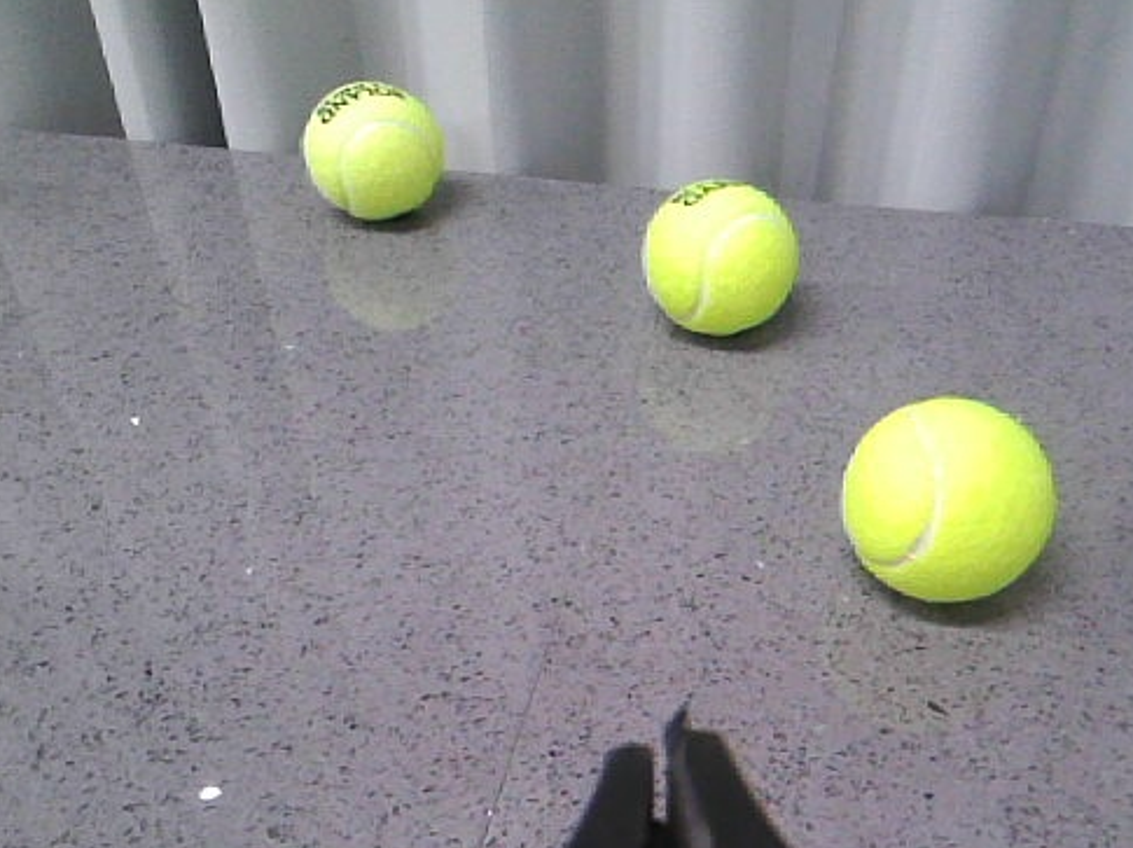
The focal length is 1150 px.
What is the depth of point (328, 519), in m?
0.41
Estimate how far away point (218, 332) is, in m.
0.52
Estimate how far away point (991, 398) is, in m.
0.49
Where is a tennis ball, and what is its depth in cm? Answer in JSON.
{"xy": [947, 489], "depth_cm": 35.2}
